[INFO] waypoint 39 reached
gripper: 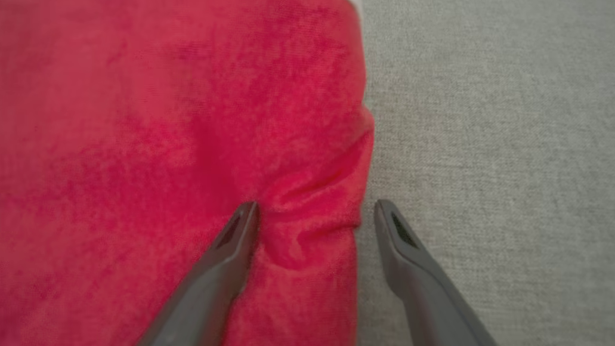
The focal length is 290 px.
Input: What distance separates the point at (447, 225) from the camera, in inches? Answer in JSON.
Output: {"result_in": 3.9}
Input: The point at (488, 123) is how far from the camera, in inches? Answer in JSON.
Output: {"result_in": 4.8}
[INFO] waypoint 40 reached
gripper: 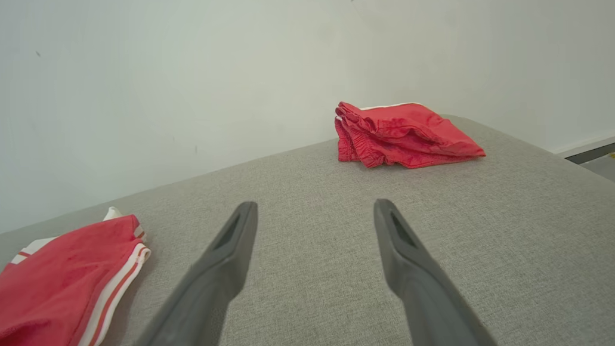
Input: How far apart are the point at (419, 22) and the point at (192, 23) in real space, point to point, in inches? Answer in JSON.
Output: {"result_in": 17.2}
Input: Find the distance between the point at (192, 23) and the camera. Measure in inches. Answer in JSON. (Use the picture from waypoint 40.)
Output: {"result_in": 22.0}
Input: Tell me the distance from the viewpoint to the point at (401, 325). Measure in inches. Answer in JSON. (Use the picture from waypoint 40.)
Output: {"result_in": 7.1}
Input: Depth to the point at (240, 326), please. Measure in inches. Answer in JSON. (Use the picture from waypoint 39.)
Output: {"result_in": 3.1}
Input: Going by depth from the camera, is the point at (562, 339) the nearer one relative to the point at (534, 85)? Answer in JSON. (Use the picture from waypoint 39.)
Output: {"result": true}
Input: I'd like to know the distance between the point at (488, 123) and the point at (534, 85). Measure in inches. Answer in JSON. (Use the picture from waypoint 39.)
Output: {"result_in": 1.4}
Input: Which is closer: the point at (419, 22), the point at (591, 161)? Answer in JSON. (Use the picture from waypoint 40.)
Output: {"result": "point at (419, 22)"}
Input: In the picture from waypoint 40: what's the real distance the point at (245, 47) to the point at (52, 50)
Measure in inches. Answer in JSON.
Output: {"result_in": 13.2}
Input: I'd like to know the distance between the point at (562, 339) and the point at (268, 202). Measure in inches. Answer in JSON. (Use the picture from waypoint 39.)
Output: {"result_in": 4.0}
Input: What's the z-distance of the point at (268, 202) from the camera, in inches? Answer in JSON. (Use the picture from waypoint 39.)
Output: {"result_in": 4.0}
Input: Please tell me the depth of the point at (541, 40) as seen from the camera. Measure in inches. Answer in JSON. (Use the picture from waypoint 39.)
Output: {"result_in": 5.9}
